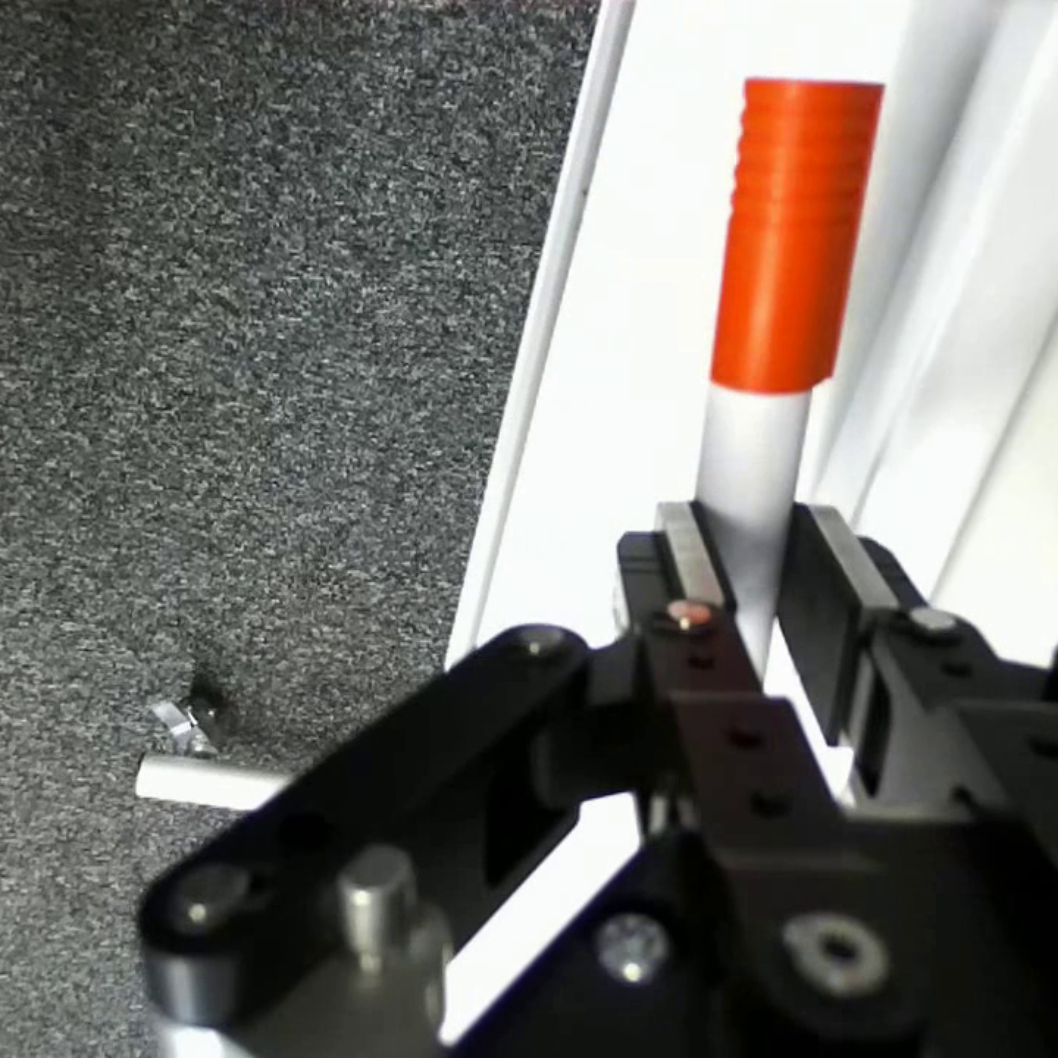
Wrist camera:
The estimate for the length of the orange-red cap is 4.5 centimetres.
